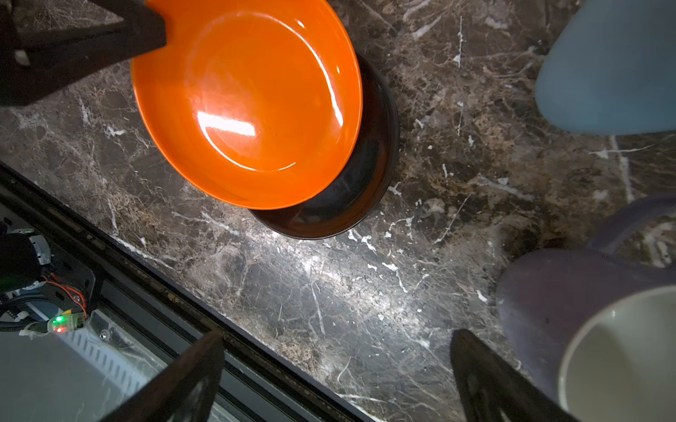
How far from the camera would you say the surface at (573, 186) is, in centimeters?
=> Roughly 16.9 centimeters
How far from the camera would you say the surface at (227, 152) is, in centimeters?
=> Roughly 19.0 centimeters
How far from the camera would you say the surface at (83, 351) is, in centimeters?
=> Roughly 29.5 centimeters
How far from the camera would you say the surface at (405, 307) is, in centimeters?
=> Roughly 20.3 centimeters
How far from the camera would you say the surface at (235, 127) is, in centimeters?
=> Roughly 18.4 centimeters
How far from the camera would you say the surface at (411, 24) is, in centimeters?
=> Roughly 18.6 centimeters
